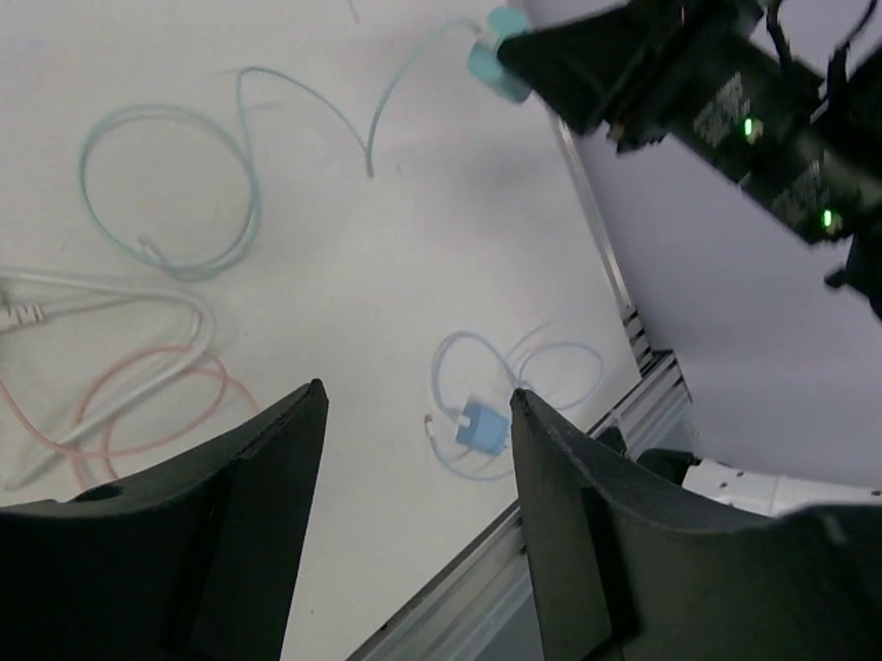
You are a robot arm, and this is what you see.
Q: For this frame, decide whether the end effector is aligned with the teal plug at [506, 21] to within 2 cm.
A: no
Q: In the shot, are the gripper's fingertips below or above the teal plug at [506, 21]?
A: below
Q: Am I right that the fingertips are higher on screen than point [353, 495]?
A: yes
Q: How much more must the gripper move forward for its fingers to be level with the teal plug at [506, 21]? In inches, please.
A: 11.2
